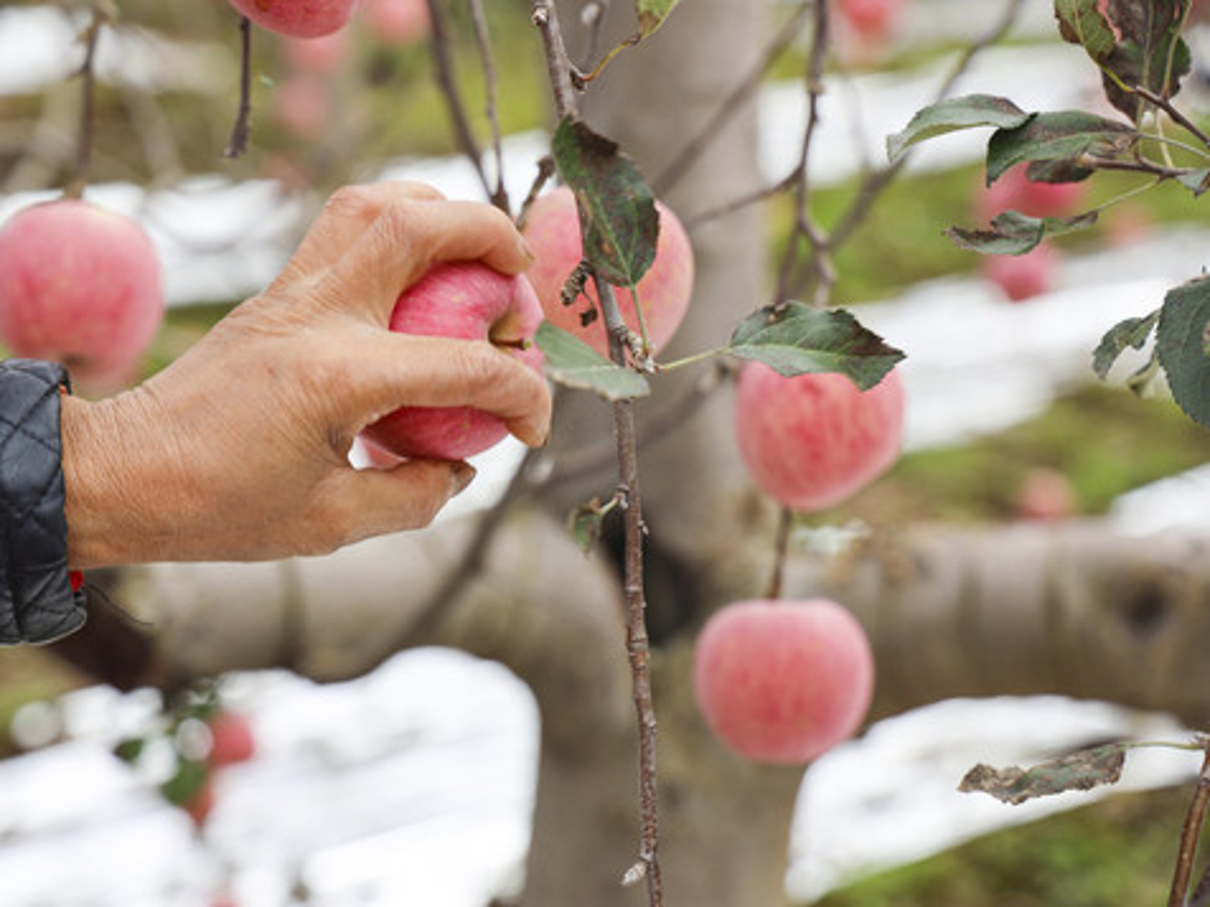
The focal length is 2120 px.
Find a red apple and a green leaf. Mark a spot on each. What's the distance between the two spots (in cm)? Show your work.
Red apple: at (458, 318), depth ≈ 78.0 cm
Green leaf: at (814, 344), depth ≈ 73.1 cm
Gap across the image ≈ 12.5 cm
Depth gap = 78.0 - 73.1 = 4.9 cm
Distance = √(gap across the image² + depth gap²) = √(12.5² + 4.9²) = 13.4 cm
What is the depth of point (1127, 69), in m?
0.755
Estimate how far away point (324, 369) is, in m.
0.749
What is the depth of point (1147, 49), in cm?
75.4
